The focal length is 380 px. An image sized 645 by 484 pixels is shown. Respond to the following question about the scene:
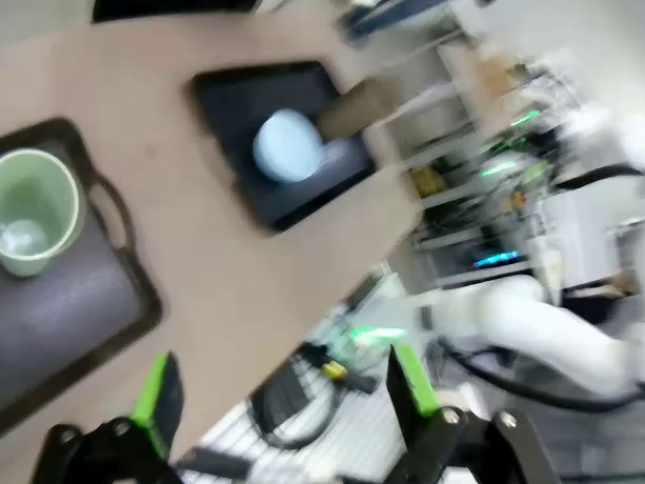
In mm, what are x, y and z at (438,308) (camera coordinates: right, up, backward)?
(255, -146, -805)

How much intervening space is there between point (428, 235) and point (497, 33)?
317.3 cm

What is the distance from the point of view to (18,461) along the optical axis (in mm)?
274

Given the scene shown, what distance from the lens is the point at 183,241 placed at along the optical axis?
0.494 m

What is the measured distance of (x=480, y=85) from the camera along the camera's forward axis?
1.903 metres

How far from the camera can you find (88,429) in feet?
1.134

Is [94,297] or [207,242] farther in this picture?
[207,242]

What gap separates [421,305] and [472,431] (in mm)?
771

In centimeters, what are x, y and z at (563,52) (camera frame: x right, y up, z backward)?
(287.3, 225.5, -350.5)

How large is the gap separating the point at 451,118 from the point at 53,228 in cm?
394.2

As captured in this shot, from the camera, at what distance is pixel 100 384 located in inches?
14.65

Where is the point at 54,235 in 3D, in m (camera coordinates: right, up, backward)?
(-0.309, 0.009, -0.366)

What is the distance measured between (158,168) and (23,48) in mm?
279

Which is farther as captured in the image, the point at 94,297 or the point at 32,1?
the point at 32,1

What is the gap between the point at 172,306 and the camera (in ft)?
1.514

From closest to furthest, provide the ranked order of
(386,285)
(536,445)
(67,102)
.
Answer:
(536,445) → (67,102) → (386,285)

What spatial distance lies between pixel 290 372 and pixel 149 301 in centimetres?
37.3

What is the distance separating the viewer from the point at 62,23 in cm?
118.1

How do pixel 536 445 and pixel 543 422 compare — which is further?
pixel 543 422

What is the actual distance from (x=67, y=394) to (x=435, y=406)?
0.420m

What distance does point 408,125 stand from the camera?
2941mm

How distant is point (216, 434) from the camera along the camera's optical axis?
596mm

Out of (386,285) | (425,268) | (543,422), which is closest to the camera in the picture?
(386,285)
